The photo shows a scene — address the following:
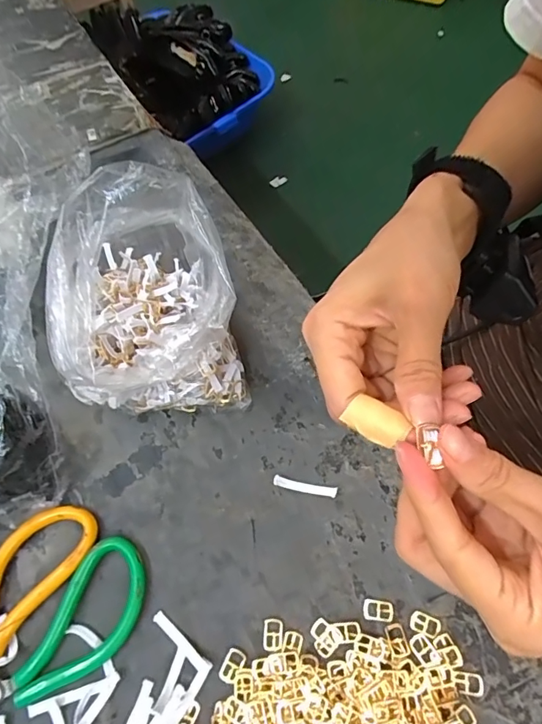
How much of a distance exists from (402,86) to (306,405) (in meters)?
1.582

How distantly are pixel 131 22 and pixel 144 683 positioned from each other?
1.585 meters

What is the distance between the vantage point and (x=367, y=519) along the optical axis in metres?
0.323

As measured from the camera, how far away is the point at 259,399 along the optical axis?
362 millimetres

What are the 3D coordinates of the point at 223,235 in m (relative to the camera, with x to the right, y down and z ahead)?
(-0.044, -0.116, 0.425)

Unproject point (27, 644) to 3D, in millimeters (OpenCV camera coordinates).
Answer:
(-157, 181, 297)

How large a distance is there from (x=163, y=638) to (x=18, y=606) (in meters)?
0.096

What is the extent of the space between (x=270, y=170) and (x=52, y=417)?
1.233 metres

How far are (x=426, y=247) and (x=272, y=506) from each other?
0.207 m

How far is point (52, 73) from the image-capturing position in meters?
0.505

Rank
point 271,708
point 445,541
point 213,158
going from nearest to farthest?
point 445,541 < point 271,708 < point 213,158

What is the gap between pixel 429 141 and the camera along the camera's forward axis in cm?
154.8

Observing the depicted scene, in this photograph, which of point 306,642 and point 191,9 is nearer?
point 306,642

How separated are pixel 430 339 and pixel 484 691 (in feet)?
0.755

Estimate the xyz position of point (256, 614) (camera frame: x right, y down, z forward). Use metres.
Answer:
(-0.009, 0.164, 0.301)

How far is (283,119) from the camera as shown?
1.459 meters

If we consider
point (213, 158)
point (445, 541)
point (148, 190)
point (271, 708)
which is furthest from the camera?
point (213, 158)

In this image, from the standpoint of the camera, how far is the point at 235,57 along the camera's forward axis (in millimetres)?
1364

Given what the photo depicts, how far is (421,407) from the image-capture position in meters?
0.196

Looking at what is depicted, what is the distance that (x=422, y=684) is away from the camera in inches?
10.98

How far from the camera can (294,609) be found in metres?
0.301

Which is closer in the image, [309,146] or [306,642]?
[306,642]

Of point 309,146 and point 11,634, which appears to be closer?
point 11,634
